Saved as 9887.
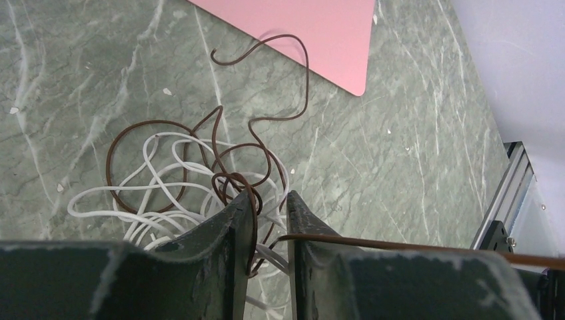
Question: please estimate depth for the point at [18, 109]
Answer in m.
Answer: 0.141 m

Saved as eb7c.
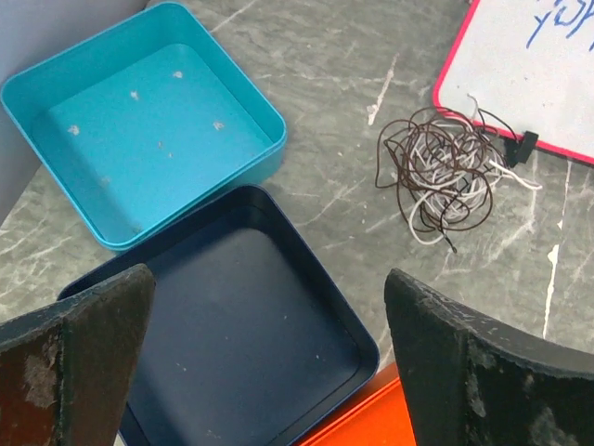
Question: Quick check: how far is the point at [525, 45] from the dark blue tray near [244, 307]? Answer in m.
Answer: 0.353 m

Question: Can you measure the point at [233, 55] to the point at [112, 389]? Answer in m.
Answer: 0.395 m

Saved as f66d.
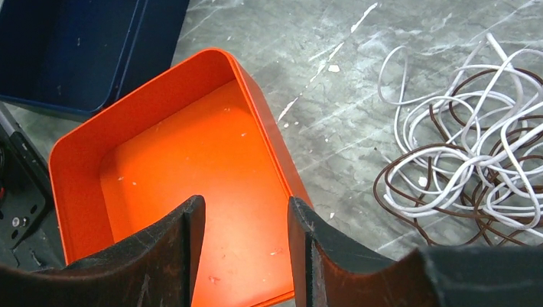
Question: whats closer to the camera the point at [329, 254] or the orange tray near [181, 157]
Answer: the point at [329, 254]

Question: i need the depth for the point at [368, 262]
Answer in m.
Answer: 0.071 m

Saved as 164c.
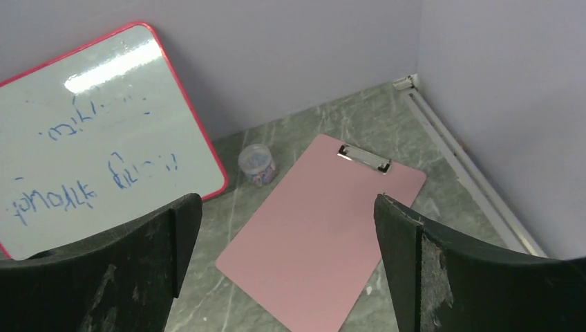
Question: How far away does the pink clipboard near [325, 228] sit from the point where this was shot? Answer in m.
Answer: 0.475 m

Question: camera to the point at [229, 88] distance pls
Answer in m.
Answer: 0.576 m

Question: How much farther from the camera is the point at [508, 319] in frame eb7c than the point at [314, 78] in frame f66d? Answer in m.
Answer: 0.107 m

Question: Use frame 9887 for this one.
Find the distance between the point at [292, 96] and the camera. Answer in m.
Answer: 0.237 m

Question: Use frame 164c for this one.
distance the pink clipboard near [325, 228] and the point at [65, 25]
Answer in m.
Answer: 0.498 m

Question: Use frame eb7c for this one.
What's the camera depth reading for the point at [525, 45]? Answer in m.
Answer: 0.377 m

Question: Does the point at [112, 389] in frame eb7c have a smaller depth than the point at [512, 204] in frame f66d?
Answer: yep

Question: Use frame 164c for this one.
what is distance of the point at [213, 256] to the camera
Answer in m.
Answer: 0.493 m

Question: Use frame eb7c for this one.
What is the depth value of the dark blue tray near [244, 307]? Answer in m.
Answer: 0.351 m

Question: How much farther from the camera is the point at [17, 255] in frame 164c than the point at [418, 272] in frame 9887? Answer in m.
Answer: 0.495 m

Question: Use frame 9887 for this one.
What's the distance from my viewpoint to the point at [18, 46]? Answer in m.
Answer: 0.143 m

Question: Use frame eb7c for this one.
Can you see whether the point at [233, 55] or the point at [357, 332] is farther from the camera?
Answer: the point at [233, 55]

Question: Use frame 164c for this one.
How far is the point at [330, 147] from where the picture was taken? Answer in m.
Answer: 0.568 m

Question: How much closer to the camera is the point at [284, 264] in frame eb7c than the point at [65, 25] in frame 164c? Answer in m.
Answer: 0.074 m

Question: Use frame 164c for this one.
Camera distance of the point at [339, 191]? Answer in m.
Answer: 0.507 m

